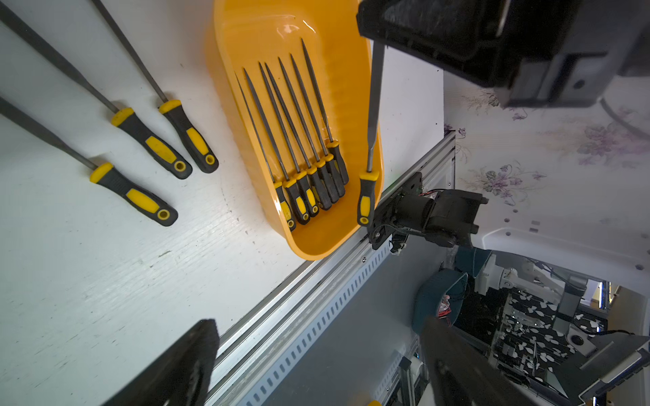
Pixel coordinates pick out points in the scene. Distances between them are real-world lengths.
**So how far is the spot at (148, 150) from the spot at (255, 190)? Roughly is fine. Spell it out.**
ten centimetres

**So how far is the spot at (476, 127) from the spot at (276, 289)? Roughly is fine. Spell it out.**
sixty-two centimetres

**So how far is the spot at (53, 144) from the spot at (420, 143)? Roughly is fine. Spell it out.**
fifty-four centimetres

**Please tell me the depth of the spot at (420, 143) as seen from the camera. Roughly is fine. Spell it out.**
fifty-one centimetres

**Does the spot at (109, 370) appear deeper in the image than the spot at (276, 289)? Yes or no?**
no

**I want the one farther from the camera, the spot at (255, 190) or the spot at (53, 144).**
the spot at (255, 190)

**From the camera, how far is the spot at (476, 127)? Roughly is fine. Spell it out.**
fifty-nine centimetres

